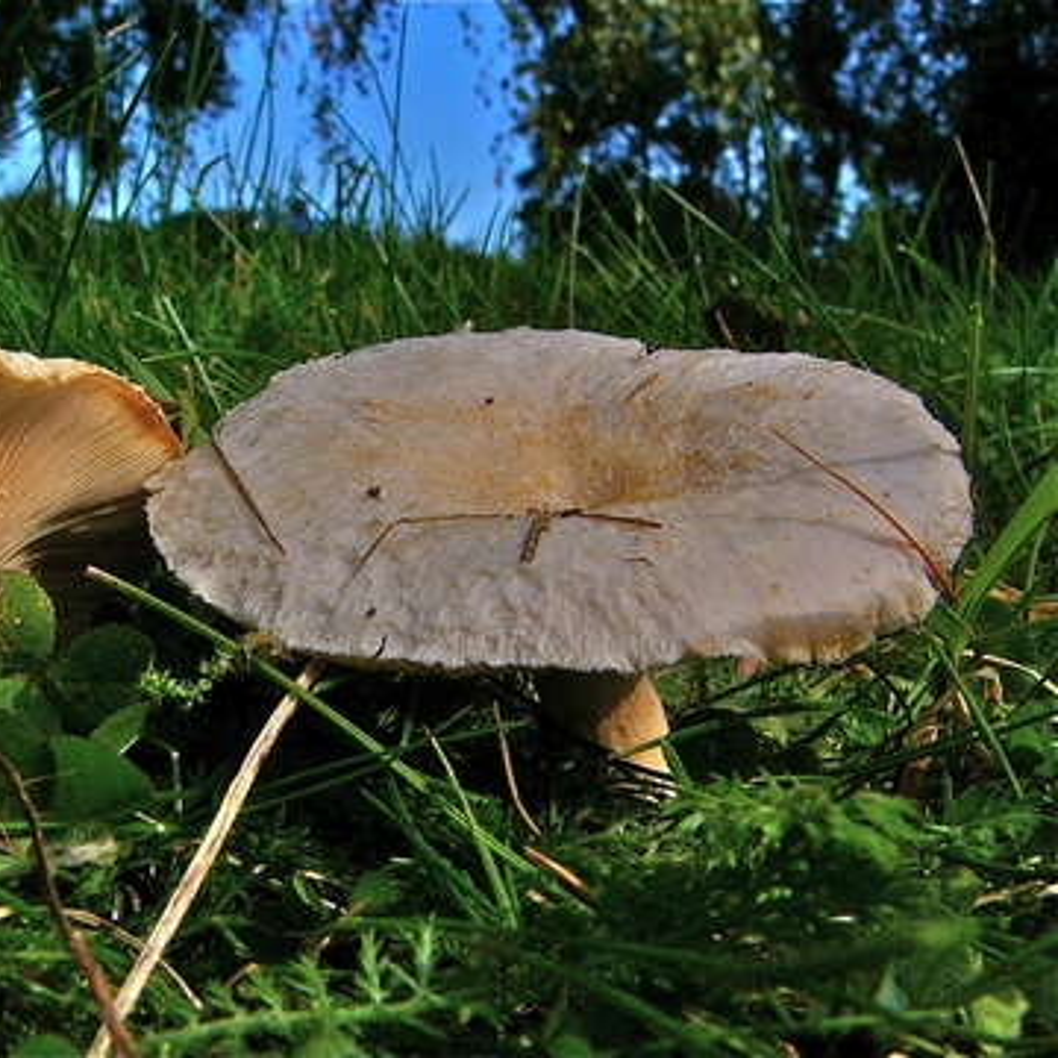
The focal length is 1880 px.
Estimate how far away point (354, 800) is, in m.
0.220
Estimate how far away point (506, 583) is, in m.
0.201
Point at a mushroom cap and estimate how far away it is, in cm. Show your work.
Pixel: (565, 506)
Endpoints: (148, 506), (965, 501)
Size in the image = sqrt((965 - 148)^2 + (506 - 501)^2) = 817 px
Real size ≈ 9.4 cm
Depth = focal length * real size / size in the image = 1880 * 9.4 / 817 = 21.6 cm
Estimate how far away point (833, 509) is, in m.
0.206
